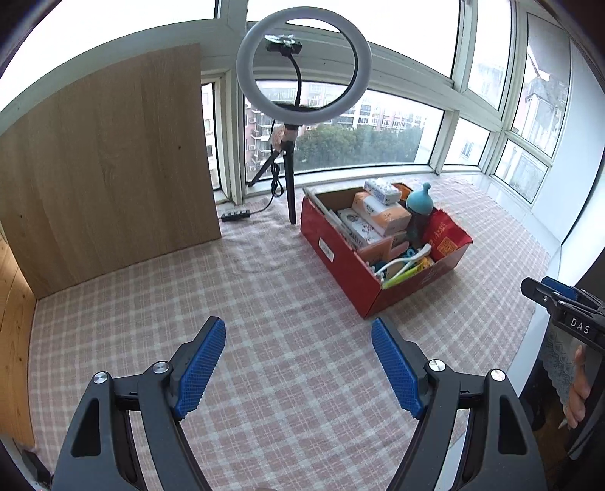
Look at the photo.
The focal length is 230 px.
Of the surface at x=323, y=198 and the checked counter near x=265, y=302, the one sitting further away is the surface at x=323, y=198.
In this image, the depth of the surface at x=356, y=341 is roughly 34.0 centimetres.
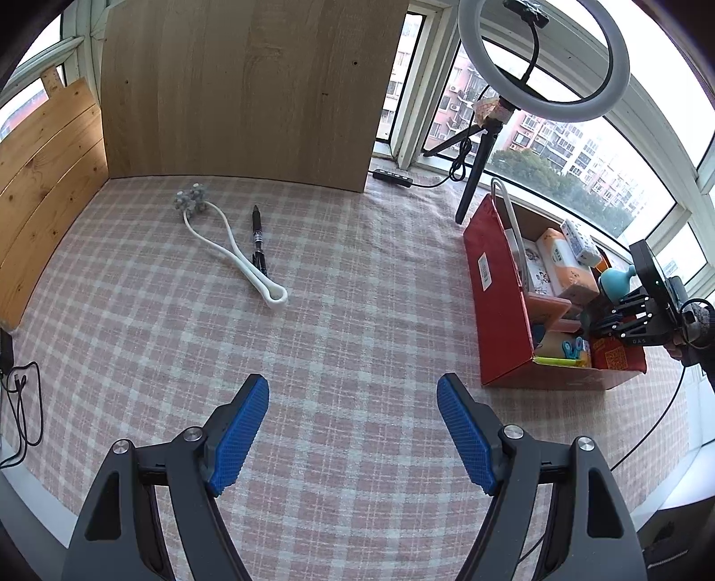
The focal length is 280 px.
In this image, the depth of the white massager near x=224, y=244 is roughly 32.4 centimetres.
